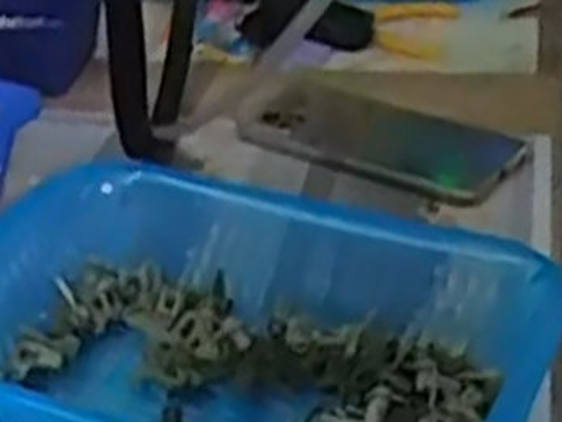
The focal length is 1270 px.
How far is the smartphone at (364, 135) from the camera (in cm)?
75.9
